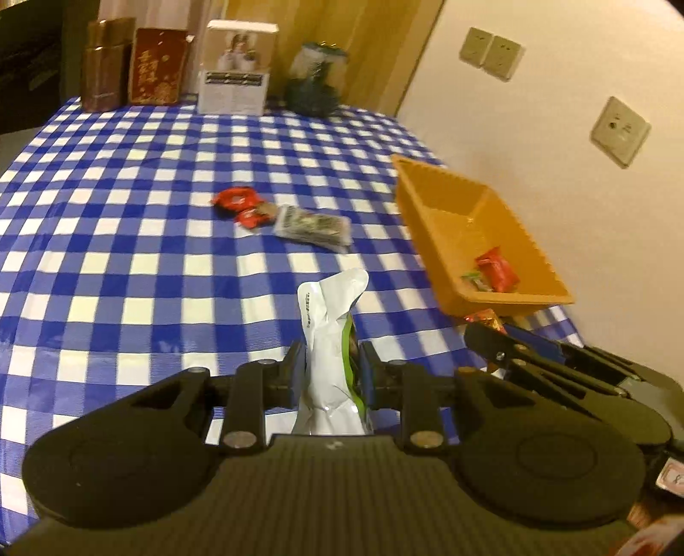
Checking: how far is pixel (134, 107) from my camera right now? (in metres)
0.496 m
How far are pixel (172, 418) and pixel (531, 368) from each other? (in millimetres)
136 mm
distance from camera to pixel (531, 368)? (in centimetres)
11.6 cm
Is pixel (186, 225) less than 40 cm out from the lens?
yes
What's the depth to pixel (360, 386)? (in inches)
4.9 in
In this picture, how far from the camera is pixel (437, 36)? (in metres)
0.630 m
